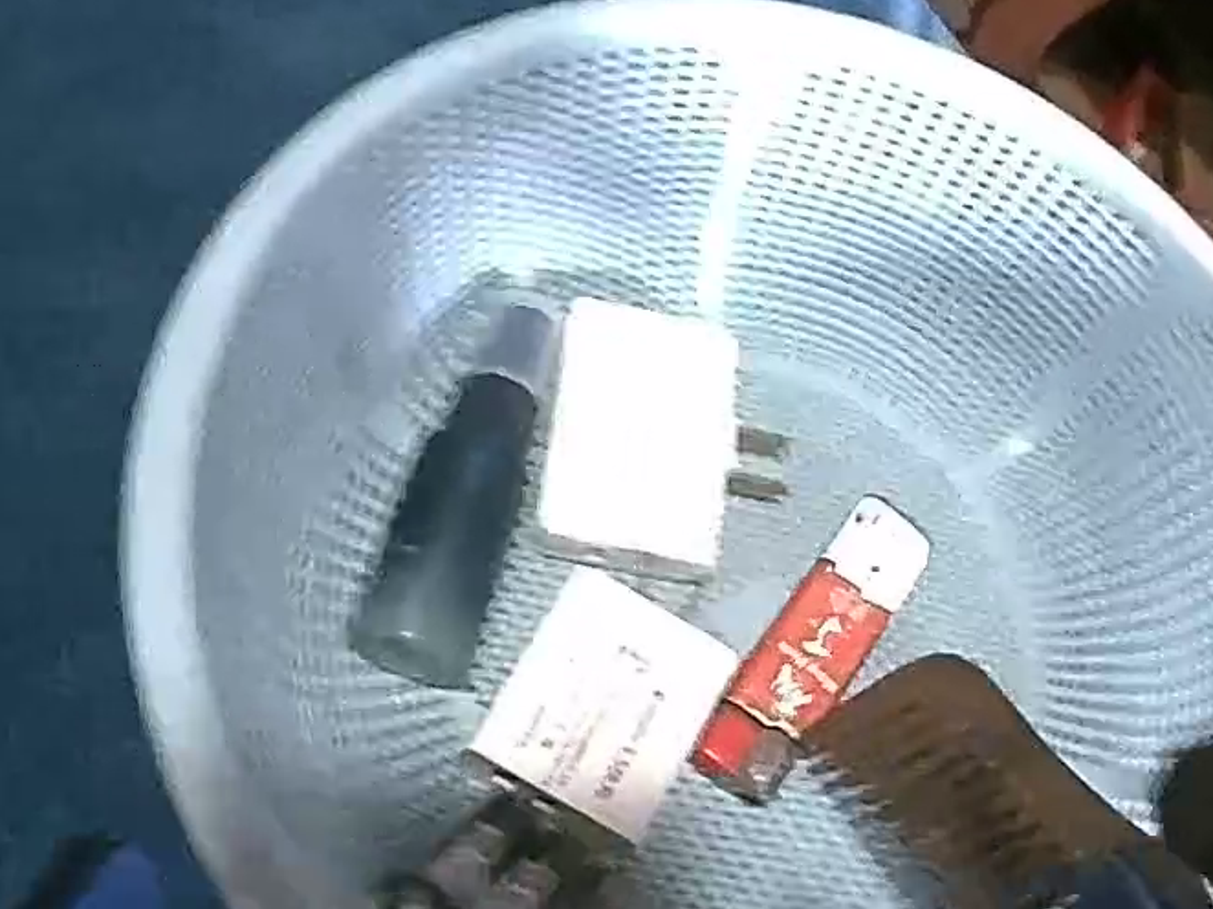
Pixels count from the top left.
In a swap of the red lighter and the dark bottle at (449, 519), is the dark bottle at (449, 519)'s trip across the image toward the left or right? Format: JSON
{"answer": "right"}
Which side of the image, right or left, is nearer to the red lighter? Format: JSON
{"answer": "right"}
